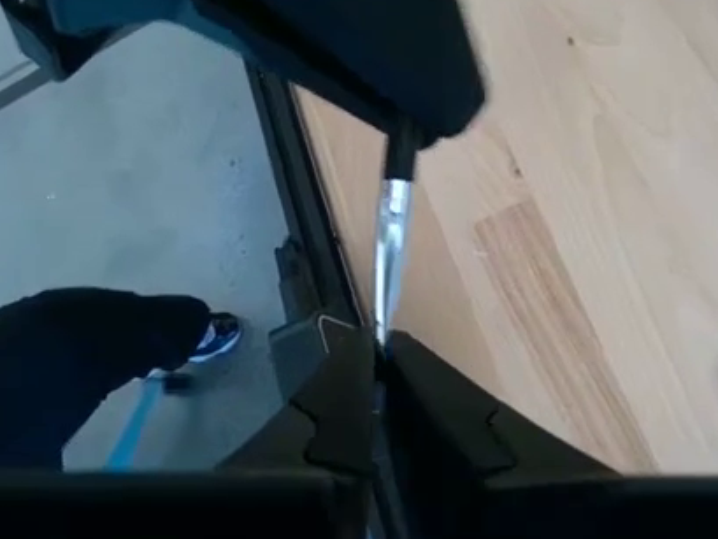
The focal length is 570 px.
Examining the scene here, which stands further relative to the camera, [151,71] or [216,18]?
[151,71]

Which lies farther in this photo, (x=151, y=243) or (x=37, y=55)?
(x=151, y=243)

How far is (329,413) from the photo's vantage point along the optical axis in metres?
0.071

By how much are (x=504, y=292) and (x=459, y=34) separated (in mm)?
190

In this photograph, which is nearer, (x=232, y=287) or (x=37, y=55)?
(x=37, y=55)

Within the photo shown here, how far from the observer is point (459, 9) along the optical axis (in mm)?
98

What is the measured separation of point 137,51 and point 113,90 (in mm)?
133

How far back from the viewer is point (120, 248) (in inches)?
56.35

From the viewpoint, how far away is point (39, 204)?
1563 millimetres

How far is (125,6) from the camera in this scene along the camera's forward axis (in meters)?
0.105

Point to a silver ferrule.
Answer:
(387, 225)

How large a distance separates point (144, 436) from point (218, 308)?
33.2 centimetres

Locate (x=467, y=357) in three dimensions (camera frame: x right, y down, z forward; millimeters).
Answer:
(51, 41, 272)

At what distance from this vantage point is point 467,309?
27.8 centimetres

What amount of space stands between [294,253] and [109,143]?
146.2cm

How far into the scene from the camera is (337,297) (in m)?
0.296

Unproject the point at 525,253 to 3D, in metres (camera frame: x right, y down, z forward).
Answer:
(0.079, -0.008, 0.276)

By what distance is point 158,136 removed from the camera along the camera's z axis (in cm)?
149.2
